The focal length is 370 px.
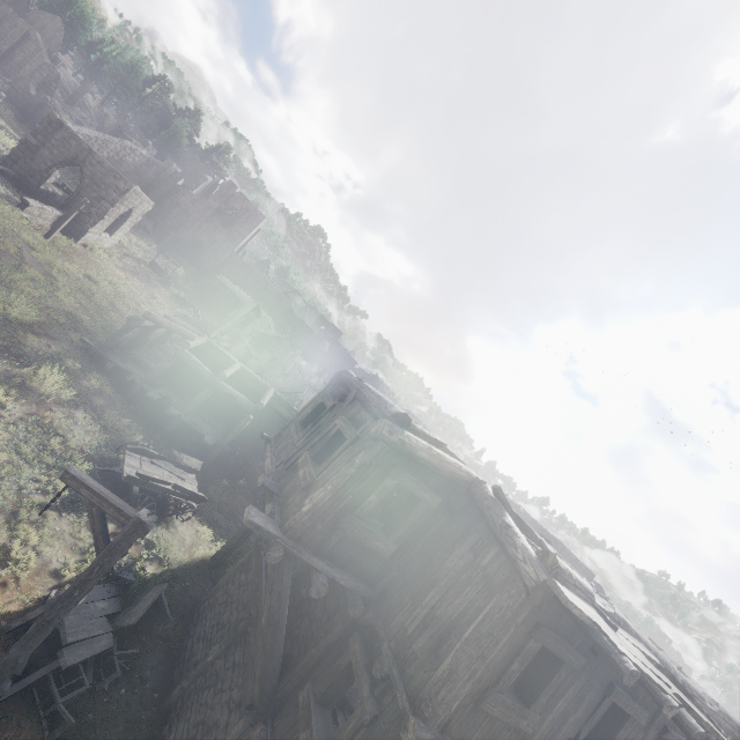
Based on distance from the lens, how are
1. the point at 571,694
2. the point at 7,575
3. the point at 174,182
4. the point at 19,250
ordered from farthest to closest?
the point at 174,182 → the point at 19,250 → the point at 7,575 → the point at 571,694

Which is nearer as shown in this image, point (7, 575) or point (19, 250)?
point (7, 575)

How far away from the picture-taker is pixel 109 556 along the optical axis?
19.1ft

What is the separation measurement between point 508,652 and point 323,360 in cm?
7089

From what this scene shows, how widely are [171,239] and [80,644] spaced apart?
43.9 meters

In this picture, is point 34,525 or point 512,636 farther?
point 34,525

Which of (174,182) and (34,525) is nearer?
(34,525)

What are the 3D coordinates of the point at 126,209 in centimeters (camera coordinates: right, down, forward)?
(-1873, -1232, 2847)

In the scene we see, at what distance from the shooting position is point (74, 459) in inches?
471

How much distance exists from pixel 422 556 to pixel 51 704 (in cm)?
795

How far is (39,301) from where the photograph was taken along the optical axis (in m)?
16.2

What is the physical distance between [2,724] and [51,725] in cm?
85

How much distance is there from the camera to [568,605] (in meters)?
4.71

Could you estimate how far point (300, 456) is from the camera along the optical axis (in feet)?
27.2

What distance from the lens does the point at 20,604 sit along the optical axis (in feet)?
26.6

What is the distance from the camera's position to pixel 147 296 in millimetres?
30500

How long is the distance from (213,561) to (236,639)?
4.97m

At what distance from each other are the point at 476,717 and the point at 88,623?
8.39m

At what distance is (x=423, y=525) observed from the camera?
7340mm

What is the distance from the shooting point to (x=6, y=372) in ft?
40.7

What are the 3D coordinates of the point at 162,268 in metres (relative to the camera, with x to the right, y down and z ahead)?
(-20.00, -9.75, 35.66)

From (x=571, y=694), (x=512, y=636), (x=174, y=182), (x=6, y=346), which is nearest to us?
(x=512, y=636)

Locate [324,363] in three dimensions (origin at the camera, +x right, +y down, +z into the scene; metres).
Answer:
(-9.23, -1.28, 74.75)
